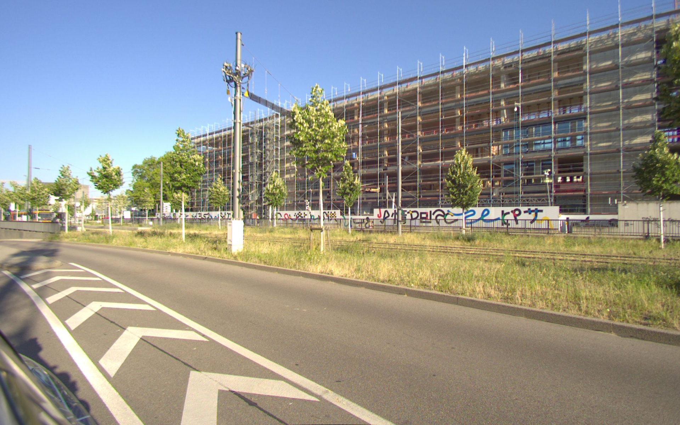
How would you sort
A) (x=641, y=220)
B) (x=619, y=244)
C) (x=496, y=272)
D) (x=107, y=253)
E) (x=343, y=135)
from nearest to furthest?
(x=496, y=272) < (x=343, y=135) < (x=107, y=253) < (x=619, y=244) < (x=641, y=220)

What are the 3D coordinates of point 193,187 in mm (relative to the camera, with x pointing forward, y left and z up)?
(19022, 7597, 1260)

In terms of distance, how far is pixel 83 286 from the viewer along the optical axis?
25.7ft

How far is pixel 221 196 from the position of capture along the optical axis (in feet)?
141

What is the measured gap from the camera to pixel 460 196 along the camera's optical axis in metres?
24.9

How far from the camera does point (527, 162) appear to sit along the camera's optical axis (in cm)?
4066

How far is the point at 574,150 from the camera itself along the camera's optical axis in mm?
37527

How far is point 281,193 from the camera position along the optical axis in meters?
37.1

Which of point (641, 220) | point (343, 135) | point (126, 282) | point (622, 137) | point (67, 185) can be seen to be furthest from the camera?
point (622, 137)

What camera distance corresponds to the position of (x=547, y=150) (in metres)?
39.1

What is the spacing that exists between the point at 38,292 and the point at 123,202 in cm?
6424

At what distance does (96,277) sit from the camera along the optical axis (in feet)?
29.4

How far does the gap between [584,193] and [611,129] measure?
6.35 meters

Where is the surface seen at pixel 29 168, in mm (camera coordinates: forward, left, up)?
(41047, 35461, 4798)

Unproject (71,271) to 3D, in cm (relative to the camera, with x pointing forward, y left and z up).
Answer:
(1002, 748, -167)

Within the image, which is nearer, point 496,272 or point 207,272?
point 496,272

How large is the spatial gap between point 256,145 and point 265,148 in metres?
2.16

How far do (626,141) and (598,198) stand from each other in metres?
5.83

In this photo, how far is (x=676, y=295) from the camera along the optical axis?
6.11 meters

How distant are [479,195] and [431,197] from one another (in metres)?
23.6

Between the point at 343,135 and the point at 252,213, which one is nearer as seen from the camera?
the point at 343,135

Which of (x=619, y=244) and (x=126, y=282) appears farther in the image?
(x=619, y=244)

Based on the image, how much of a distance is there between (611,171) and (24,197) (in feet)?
194
